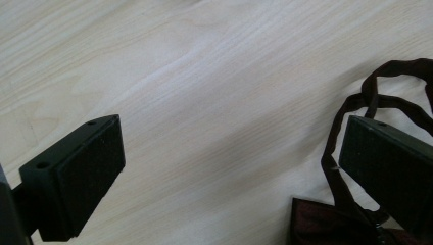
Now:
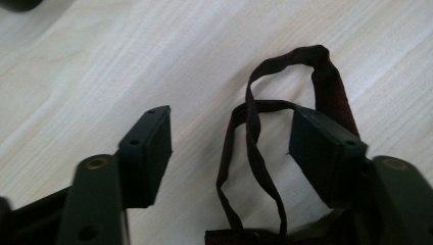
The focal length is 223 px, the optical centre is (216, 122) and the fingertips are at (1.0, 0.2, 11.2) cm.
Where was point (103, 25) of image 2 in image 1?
[248, 6]
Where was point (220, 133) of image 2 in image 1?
[327, 116]
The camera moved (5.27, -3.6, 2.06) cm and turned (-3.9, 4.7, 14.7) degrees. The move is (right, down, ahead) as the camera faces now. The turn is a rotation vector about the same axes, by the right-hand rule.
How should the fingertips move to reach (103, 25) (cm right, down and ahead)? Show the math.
In image 1: (248, 6)
Lens distortion: small
With the camera's turn undone = (248, 6) rotated by (3.9, -4.7, -14.7) degrees = (197, -16)
Shift in x = 197 - 103 = 94 px
Pixels from centre = 197 - 216 = -19 px
Depth = (focal length * move right - pixels from centre * move ahead) / shift = (223 * 5.27 - (-19) * 2.06) / 94 = (1175.21 - (-39.14)) / 94 = 1214.35 / 94 = 12.9 cm
Right of the camera ~ -6.6 cm
Down from the camera ~ -5.8 cm
From the fingertips = (right, down, depth) - fingertips = (-6.6, -5.8, 12.9) - (1.0, 0.2, 11.2) = (-7.6, -6.0, 1.7) cm
Would closing now pinch that exact spot? no
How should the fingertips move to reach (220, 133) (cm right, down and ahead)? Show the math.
In image 1: (327, 116)
Lens distortion: small
With the camera's turn undone = (327, 116) rotated by (3.9, -4.7, -14.7) degrees = (299, 76)
Shift in x = 299 - 220 = 79 px
Pixels from centre = 299 - 216 = 83 px
Depth = (focal length * move right - pixels from centre * move ahead) / shift = (223 * 5.27 - 83 * 2.06) / 79 = (1175.21 - 170.98) / 79 = 1004.23 / 79 = 12.7 cm
Right of the camera = (x - centre x) * depth / focal length = (220 - 216) * 12.7 / 223 = 0.2 cm
Down from the camera = (y - centre y) * depth / focal length = (133 - 122) * 12.7 / 223 = 0.6 cm
From the fingertips = (right, down, depth) - fingertips = (0.2, 0.6, 12.7) - (1.0, 0.2, 11.2) = (-0.8, 0.4, 1.5) cm
Would closing now pinch that exact spot? maybe
